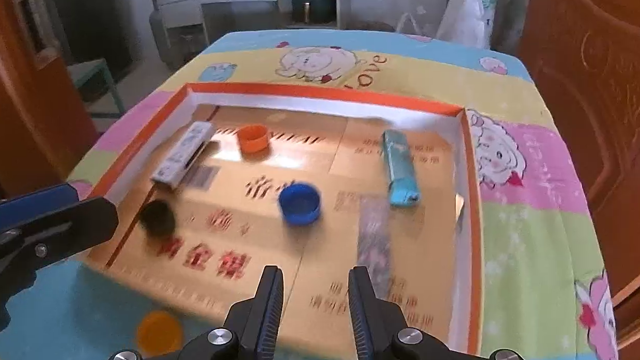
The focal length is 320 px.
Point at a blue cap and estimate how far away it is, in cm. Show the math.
Pixel: (299, 204)
Edge pixels: (298, 182), (301, 226)
Size in pixels = sqrt((301 - 298)^2 + (226 - 182)^2) = 44 px
Real size: about 3.3 cm
Distance = focal length * real size / size in pixels = 320 * 3.3 / 44 = 24.0 cm
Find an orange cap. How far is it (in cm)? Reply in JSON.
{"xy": [253, 138], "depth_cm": 29.0}
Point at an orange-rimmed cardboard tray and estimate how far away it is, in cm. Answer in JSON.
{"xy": [471, 201], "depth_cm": 20.6}
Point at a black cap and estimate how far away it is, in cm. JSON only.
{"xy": [157, 218], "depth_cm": 22.6}
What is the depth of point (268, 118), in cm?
31.9
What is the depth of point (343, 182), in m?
0.248
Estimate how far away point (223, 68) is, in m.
0.424
